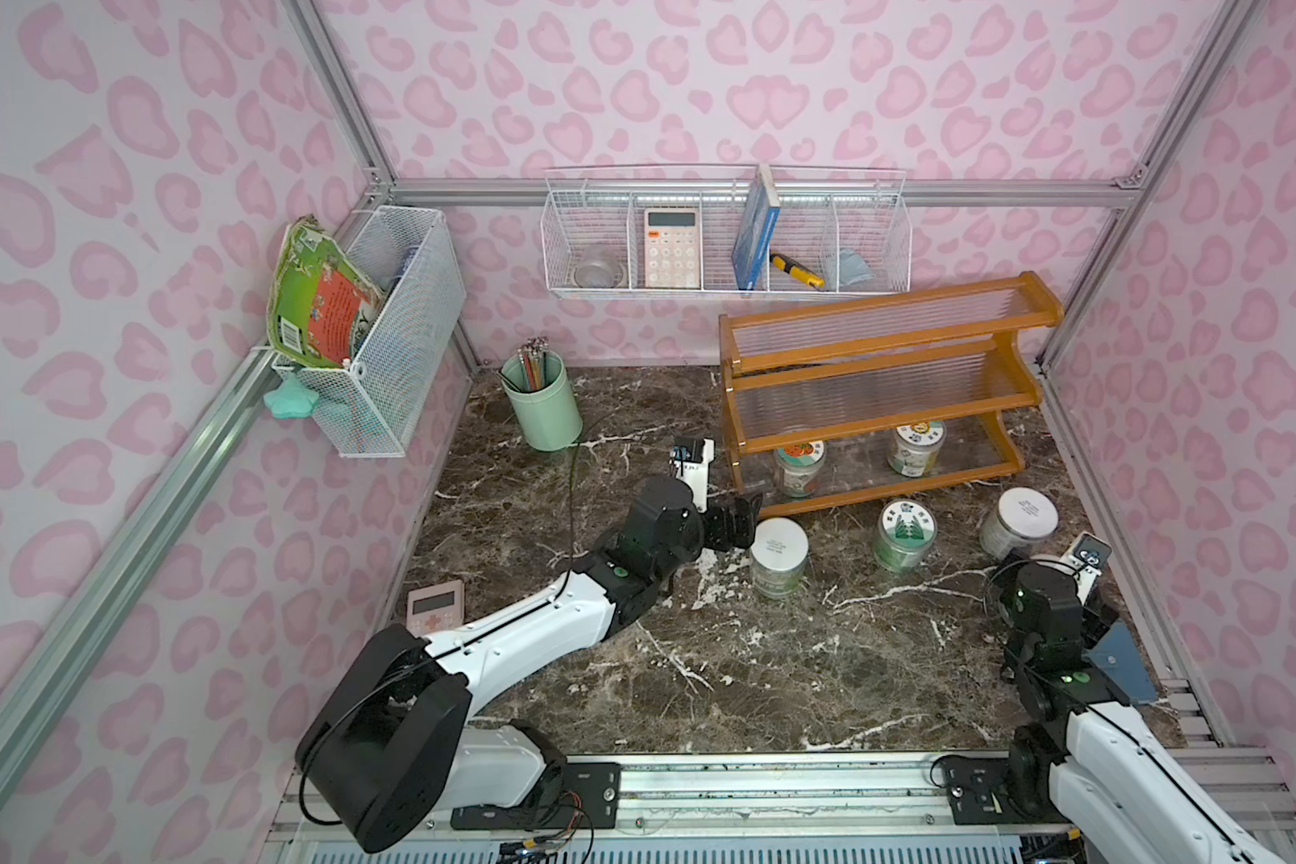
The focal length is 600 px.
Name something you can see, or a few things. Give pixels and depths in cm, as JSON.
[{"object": "white orange calculator", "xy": [672, 237], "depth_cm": 95.5}, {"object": "clear tape roll in basket", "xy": [589, 273], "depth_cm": 98.3}, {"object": "yellow black utility knife", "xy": [804, 275], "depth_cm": 96.5}, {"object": "mint star shaped hook", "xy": [293, 400], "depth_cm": 63.9}, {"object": "blue book", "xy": [757, 225], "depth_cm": 89.4}, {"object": "coloured pencils in cup", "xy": [533, 357], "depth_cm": 100.3}]
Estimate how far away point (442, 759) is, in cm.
43.5
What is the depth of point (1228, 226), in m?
0.834
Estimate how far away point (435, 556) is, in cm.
96.8
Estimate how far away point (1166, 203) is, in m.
0.937
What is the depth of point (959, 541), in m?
0.977
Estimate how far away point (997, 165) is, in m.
0.966
